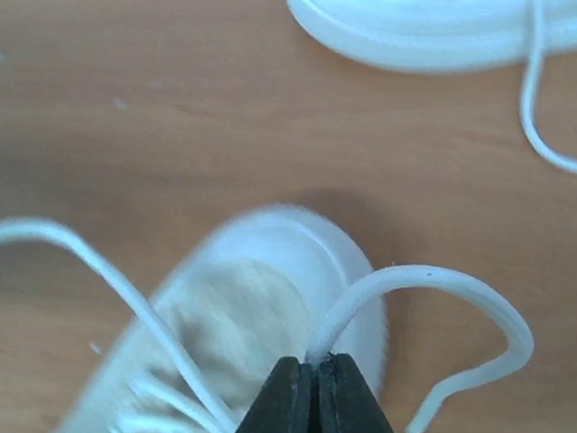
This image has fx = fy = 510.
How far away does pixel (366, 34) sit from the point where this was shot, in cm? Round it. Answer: about 25 cm
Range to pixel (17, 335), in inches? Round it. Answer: about 10 in
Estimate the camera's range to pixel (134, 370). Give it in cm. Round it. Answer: about 19 cm
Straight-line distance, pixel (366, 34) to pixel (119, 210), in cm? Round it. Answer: about 16 cm
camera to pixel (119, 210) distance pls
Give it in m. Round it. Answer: about 0.27 m
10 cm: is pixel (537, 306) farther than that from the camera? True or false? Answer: true
